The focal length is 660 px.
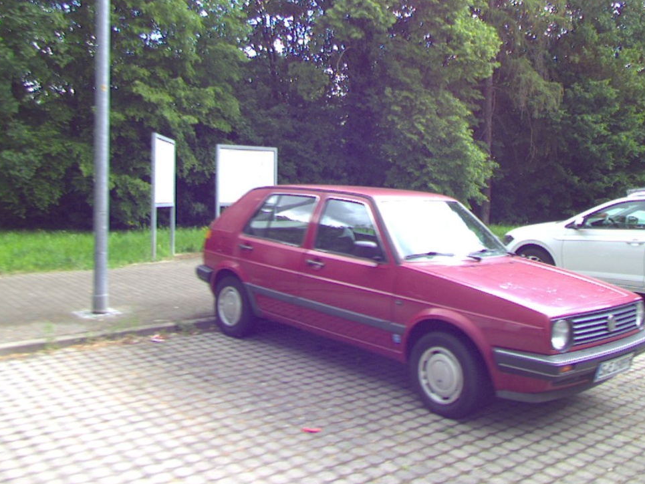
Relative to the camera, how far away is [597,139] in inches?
1000

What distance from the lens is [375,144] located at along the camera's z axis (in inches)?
1057

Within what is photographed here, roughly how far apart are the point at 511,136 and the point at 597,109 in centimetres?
331

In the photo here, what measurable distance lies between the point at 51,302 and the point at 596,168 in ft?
77.8

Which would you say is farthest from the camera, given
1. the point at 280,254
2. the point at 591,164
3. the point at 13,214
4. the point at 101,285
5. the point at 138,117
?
the point at 591,164

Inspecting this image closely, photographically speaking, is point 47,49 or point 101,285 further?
point 47,49

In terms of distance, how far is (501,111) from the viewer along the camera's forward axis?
95.7 ft

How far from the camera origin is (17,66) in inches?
646

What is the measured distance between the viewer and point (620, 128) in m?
25.4

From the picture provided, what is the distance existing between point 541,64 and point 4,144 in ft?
57.9

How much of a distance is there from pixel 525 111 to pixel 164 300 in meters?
21.6

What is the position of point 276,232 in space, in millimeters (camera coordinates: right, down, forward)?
(-442, -85, 6312)

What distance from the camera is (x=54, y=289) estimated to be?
7462mm

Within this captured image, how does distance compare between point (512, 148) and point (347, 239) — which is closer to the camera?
point (347, 239)

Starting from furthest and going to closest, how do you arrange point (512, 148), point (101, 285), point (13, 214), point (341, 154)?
point (512, 148) > point (341, 154) > point (13, 214) > point (101, 285)

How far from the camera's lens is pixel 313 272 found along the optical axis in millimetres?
5348

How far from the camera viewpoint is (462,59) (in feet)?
67.3

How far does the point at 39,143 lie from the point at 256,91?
24.7ft

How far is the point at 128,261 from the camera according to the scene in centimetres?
1018

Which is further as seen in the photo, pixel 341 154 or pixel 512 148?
pixel 512 148

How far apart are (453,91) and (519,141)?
7990mm

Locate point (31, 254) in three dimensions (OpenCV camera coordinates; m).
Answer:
(-4.22, 0.17, 9.59)

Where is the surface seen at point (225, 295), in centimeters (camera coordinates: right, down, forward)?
(-92, 48, 632)
